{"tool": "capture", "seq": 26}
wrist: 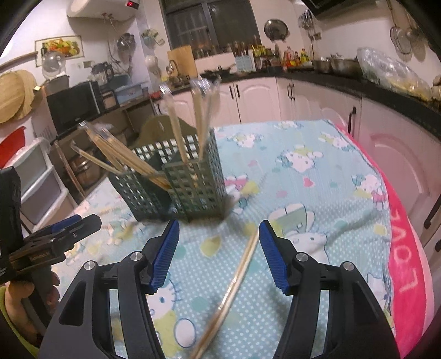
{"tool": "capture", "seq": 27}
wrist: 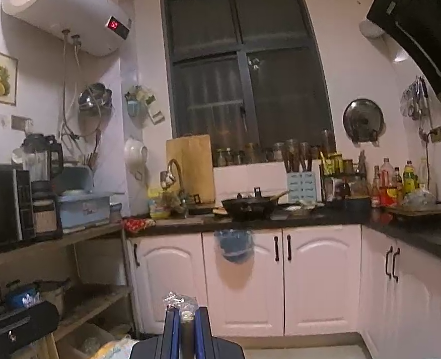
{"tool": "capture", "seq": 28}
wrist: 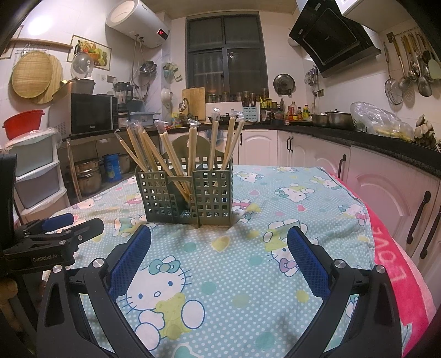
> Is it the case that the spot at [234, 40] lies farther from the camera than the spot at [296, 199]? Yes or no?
yes
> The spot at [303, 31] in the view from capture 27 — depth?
215.7 cm
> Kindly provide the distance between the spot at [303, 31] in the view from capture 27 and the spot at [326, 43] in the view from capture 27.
23.1 cm
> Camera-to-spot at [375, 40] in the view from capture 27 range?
193.9 cm
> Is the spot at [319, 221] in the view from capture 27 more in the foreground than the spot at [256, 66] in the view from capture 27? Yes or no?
yes
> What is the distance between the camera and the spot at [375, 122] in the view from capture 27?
188.8 cm
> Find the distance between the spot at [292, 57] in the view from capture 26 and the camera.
129.7 cm
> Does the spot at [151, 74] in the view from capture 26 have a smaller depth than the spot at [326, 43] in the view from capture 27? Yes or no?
yes
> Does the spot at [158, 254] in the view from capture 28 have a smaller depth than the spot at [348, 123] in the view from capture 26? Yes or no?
yes
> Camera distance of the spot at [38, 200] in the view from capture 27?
103.8 cm
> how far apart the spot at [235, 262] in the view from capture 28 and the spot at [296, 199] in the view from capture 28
24.5 cm
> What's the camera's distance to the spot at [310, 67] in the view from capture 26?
82.3 cm
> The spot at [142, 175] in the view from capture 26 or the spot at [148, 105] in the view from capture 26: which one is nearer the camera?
the spot at [142, 175] in the view from capture 26
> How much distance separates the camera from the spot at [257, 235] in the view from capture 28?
26.1 cm
